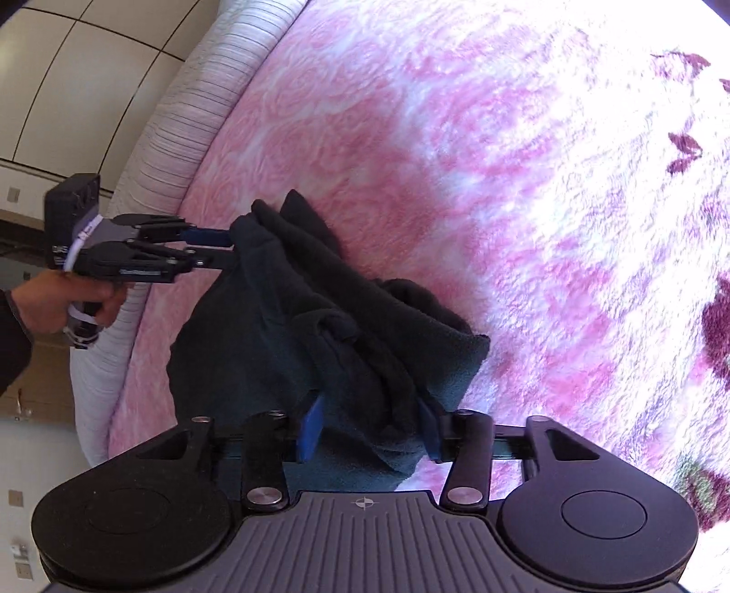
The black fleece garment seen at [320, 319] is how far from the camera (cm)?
around 16.2 centimetres
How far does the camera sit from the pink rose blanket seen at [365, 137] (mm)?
around 222 millimetres
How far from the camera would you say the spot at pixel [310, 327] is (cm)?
around 16.3 centimetres
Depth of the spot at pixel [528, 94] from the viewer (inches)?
around 5.5 inches
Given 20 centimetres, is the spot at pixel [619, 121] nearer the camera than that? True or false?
true
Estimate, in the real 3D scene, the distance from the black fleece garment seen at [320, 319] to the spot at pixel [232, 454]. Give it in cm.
around 9.2 centimetres
